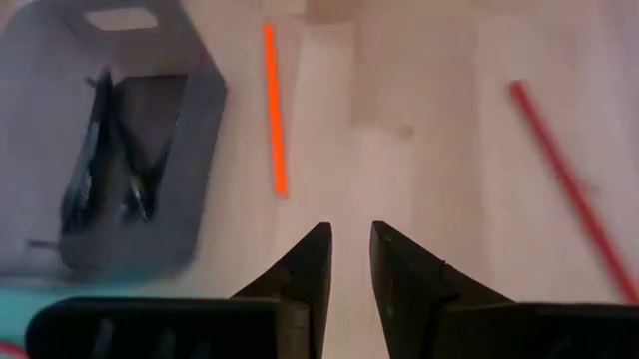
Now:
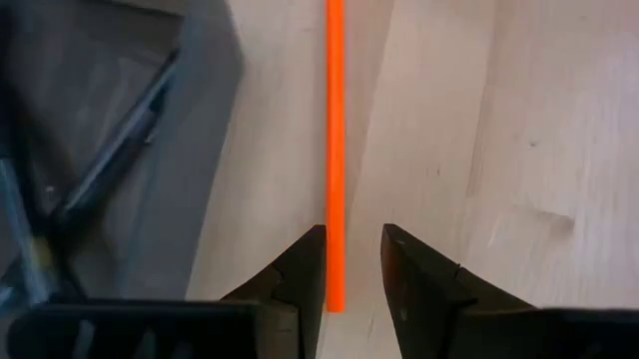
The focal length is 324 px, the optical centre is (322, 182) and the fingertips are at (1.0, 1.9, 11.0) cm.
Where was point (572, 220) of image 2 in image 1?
[412, 128]
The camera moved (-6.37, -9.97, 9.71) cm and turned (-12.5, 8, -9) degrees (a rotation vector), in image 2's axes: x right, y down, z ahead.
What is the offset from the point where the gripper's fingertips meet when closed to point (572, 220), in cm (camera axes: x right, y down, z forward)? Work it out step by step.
Match in image 1: (412, 128)
Lens distortion: small
Without the rotation = (412, 128) rotated by (12.5, -8, 9) degrees = (382, 67)
Parallax in x = 382 - 572 = -190 px
Pixels from centre = 382 - 322 = 60 px
Depth = (focal length · move right - pixels from centre · move ahead) / parallax = (324 · (-6.37) - 60 · 9.71) / (-190) = (-2063.88 - 582.6) / (-190) = -2646.48 / (-190) = 13.9 cm
Right of the camera ≈ 10.9 cm
Down from the camera ≈ 1.7 cm
Offset = (right, down, depth) - fingertips = (10.9, 1.7, 13.9) - (1.0, 1.9, 11.0) = (9.9, -0.2, 2.9) cm
Between the fingers? no
